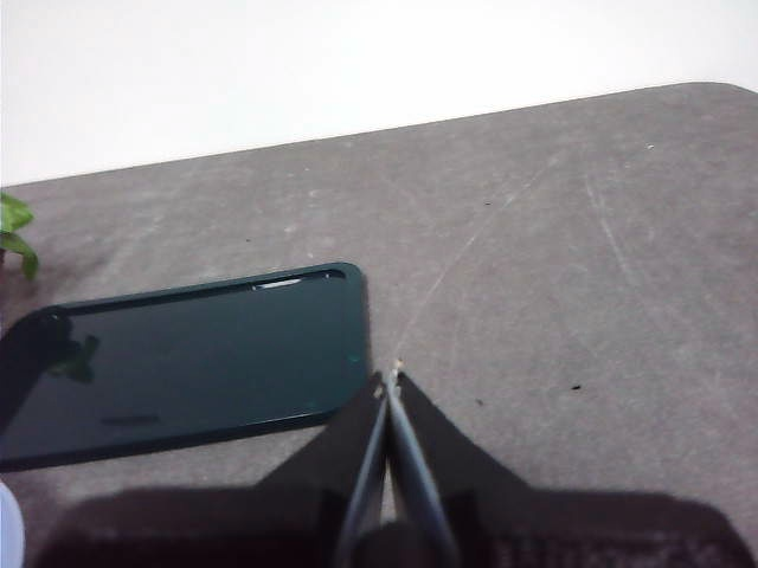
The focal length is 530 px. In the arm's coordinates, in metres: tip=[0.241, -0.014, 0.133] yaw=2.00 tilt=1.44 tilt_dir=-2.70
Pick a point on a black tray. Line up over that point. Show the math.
Black tray: pixel (179, 361)
Where the gripper would land: below the image
Error right in the image ≈ -0.151 m
Error up in the image ≈ 0.189 m
Image right, in the arm's axes = (cos(yaw), sin(yaw)) = (cos(2.00), sin(2.00)) = (-0.416, 0.909)
Image up, in the arm's axes = (-sin(yaw), cos(yaw)) = (-0.909, -0.416)
Move = error right × image right + error up × image up = -0.151 × (-0.416, 0.909) + 0.189 × (-0.909, -0.416) = (-0.109, -0.216) m
Target = tip + move = (0.241, -0.014) + (-0.109, -0.216) = (0.132, -0.230) m
Length of the move = √((-0.109)² + (-0.216)²) = 0.242 m
Already lined up (within 0.02 m)? 0.242 ≥ 0.02, so no
